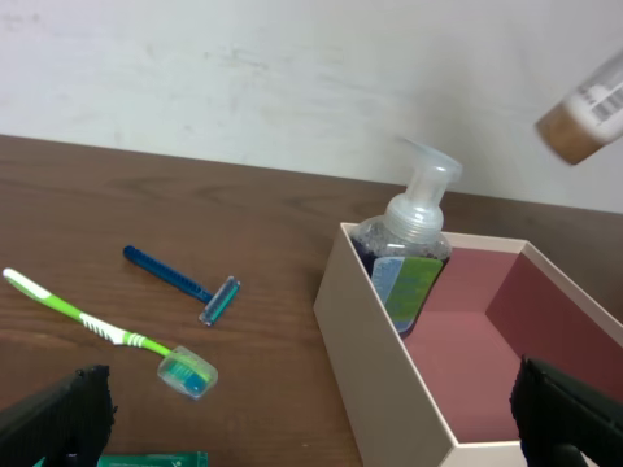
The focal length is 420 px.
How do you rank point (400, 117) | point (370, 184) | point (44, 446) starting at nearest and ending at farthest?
point (44, 446) < point (400, 117) < point (370, 184)

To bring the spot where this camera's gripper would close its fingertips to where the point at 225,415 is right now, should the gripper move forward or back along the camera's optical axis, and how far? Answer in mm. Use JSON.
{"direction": "forward", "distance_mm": 181}

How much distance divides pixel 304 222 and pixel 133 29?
306 mm

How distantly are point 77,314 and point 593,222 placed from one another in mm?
834

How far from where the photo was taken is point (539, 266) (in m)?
0.376

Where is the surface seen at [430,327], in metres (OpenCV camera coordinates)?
(0.113, 0.090, 0.403)

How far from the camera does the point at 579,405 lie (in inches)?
2.92

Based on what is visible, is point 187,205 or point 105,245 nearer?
point 105,245

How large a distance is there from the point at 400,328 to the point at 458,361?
0.199 ft

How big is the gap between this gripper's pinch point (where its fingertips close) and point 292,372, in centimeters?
23.7

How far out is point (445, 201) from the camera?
68.8 centimetres

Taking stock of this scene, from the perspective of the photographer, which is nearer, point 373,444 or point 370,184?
point 373,444

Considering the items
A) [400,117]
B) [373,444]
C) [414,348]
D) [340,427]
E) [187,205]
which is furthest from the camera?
[400,117]

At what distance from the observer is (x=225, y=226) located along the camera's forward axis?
1.546 feet

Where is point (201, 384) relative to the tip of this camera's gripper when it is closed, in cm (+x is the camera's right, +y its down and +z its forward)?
(-7.2, 6.9, 18.9)

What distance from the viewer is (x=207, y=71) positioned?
21.12 inches

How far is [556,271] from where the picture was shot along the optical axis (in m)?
0.359

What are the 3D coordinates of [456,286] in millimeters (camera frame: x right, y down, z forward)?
(135, 49, 397)

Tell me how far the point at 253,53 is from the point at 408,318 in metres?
0.382

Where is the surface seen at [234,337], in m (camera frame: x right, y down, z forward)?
(-0.062, 0.084, 0.336)

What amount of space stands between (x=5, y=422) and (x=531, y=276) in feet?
1.318

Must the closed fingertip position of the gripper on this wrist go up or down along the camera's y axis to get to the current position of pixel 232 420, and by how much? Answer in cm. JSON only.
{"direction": "down", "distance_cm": 8.9}

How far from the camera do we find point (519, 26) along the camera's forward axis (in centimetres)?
58.9

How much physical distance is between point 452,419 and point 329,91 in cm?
43.8

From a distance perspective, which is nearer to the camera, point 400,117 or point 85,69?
point 85,69

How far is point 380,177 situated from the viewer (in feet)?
2.239

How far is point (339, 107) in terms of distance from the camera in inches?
23.64
